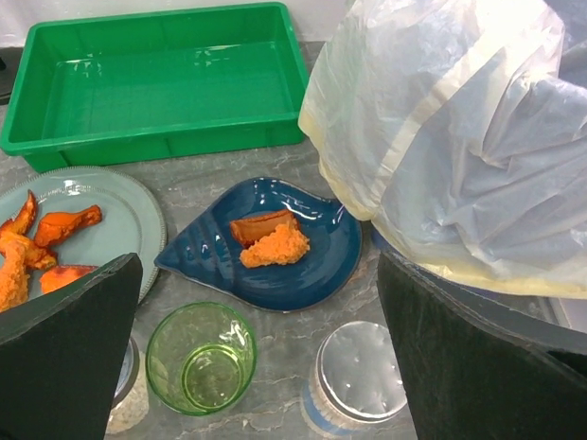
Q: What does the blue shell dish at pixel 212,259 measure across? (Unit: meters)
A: The real width of the blue shell dish at pixel 212,259 is roughly 0.170 m.
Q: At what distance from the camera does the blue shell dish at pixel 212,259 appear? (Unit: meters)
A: The blue shell dish at pixel 212,259 is at a depth of 0.435 m.
